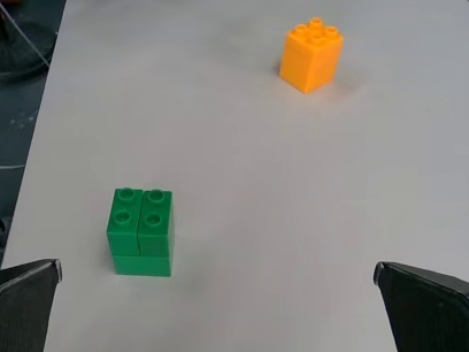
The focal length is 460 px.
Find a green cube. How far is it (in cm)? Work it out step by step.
Position in the image: (129, 199)
Endpoints: (122, 256), (126, 188)
Apparent span = √((126 - 122)² + (256 - 188)²) = 68 px
True span ≈ 3.4 cm
Depth = focal length · true span / apparent span = 460 · 3.4 / 68 = 23.0 cm
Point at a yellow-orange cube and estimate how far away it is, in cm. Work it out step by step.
Position in the image: (313, 50)
Endpoints: (285, 48), (337, 63)
Apparent span = √((337 - 285)² + (63 - 48)²) = 54 px
True span ≈ 4.1 cm
Depth = focal length · true span / apparent span = 460 · 4.1 / 54 = 34.9 cm
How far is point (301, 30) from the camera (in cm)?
32.7
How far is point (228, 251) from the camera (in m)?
0.26
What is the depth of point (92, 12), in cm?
43.8
